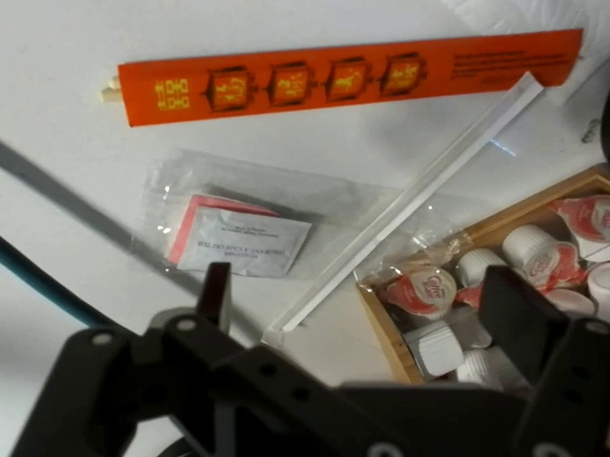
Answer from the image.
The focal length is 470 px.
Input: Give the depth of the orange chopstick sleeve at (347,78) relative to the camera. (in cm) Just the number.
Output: 21.5
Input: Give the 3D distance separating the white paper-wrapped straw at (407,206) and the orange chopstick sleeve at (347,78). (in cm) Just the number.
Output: 9.4
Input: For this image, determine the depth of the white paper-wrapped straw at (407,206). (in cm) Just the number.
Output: 27.9
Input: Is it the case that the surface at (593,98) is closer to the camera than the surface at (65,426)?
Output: Nope.
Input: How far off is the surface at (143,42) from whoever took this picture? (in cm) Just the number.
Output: 18.3
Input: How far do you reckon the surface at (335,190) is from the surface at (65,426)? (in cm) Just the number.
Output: 19.5
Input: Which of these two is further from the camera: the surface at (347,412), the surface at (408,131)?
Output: surface at (408,131)
